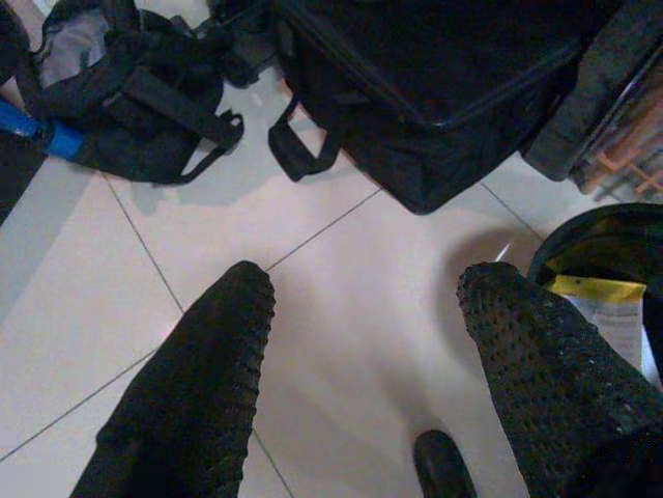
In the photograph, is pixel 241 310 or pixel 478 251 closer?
pixel 241 310

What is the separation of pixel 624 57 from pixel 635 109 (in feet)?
0.241

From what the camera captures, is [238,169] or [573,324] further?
[238,169]

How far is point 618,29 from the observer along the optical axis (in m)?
0.492

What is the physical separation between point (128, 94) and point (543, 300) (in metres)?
0.630

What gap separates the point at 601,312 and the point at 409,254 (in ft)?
0.936

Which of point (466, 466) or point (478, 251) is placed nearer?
point (466, 466)

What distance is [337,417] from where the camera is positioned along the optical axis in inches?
24.66

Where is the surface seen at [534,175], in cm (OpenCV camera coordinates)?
(35.1, -12.5, 73.2)

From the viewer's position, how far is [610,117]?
0.564 metres

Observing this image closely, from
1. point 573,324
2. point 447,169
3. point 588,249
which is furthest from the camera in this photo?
point 447,169

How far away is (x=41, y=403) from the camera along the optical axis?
676 millimetres

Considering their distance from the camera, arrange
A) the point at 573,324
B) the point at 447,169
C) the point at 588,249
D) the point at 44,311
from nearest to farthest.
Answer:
the point at 573,324, the point at 588,249, the point at 447,169, the point at 44,311

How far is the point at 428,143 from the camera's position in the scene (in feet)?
1.774

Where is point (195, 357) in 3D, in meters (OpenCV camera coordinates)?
(-0.023, 0.018, 0.069)

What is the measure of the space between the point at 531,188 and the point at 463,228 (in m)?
0.143

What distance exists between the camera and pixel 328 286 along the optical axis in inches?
27.59

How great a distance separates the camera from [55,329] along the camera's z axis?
28.44 inches

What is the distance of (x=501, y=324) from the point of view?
83 millimetres

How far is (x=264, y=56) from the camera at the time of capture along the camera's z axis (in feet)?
2.772

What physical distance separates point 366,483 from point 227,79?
2.591 feet

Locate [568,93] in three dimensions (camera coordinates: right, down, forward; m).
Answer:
(0.333, -0.217, 0.592)

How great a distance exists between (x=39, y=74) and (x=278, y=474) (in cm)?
73.7
